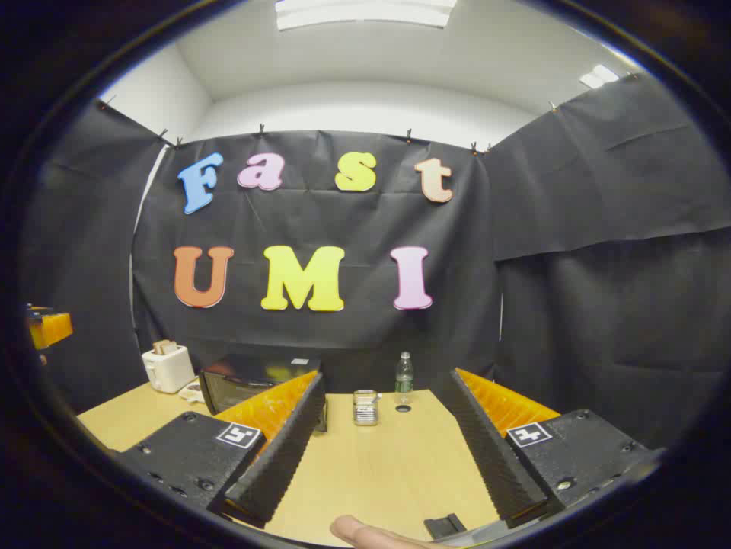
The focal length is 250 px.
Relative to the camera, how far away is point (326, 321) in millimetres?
1014

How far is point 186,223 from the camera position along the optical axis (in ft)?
3.155

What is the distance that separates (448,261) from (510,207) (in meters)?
0.453

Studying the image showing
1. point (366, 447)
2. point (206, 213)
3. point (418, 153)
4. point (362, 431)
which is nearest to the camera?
point (366, 447)

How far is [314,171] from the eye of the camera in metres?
1.101

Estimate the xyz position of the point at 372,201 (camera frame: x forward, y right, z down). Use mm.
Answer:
(1114, 31, -392)

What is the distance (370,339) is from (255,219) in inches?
32.19

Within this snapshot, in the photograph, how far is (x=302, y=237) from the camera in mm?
1056

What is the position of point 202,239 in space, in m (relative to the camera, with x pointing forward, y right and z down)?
(0.967, -0.777, -0.190)

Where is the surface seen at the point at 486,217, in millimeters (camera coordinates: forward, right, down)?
(1138, 631, -343)

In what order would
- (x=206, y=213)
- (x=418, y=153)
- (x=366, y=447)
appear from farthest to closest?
(x=418, y=153), (x=206, y=213), (x=366, y=447)

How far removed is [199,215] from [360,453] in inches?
50.58

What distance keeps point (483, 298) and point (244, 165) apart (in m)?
1.426

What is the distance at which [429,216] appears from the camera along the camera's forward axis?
3.698 feet

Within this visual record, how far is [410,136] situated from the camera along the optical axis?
1.203 metres

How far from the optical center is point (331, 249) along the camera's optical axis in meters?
1.071

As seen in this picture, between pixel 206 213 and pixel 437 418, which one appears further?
pixel 206 213

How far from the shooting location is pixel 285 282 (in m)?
1.020

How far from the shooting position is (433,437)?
21.59 inches

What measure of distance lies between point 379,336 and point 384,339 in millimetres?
28

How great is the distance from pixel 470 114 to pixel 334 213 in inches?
59.05

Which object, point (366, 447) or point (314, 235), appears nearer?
point (366, 447)

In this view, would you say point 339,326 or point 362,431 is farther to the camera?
point 339,326
